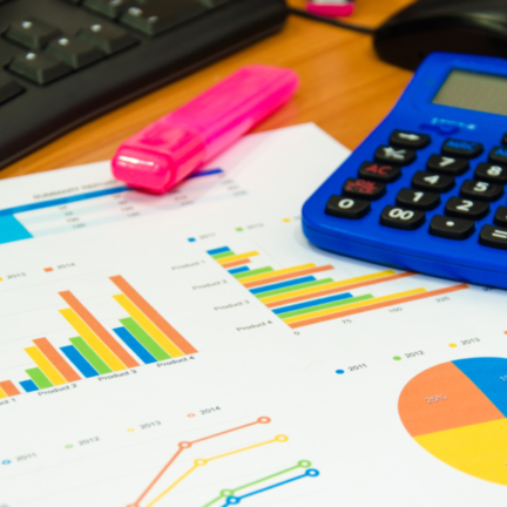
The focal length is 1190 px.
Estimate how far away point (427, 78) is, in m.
0.485
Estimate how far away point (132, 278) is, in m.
0.410
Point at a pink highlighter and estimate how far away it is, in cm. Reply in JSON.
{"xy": [202, 128], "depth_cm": 46.8}
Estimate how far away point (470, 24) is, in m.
0.500
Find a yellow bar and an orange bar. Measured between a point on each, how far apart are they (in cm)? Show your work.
Yellow bar: at (352, 305), depth: about 39.8 cm
Orange bar: at (380, 305), depth: about 39.7 cm
Offset in the image plane: about 0.9 cm
Depth offset = 39.8 - 39.7 = 0.1 cm
Total distance = sqrt(offset in the image plane^2 + depth offset^2) = sqrt(0.9^2 + 0.1^2) = 0.9 cm
